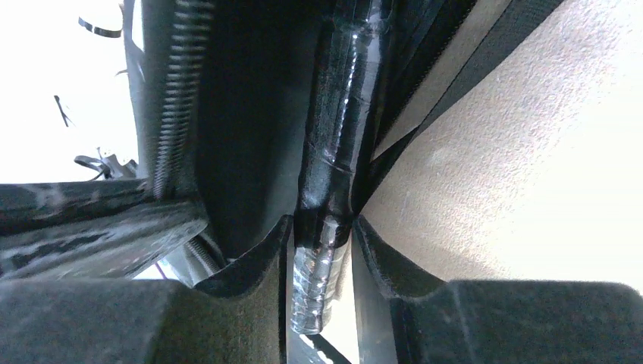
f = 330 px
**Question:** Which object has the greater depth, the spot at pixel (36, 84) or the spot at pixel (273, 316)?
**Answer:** The spot at pixel (36, 84).

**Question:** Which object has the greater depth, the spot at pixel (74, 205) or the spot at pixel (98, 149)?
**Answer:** The spot at pixel (98, 149).

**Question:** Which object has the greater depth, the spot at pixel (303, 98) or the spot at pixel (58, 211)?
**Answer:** The spot at pixel (303, 98).

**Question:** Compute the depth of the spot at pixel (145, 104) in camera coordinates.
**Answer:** 72 millimetres.

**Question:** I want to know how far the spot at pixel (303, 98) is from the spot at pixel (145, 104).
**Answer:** 68 millimetres.

